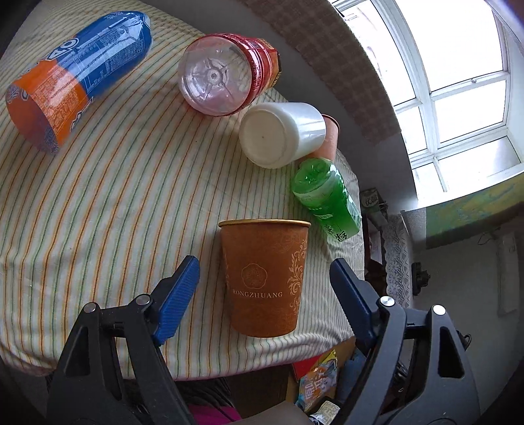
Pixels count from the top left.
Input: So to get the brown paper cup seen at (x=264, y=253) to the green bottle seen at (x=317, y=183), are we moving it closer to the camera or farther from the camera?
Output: farther
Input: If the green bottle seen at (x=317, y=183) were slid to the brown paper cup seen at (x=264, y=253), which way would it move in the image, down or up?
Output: down
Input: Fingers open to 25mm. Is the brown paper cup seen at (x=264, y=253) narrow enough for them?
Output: no
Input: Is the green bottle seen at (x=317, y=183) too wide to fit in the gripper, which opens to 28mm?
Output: yes
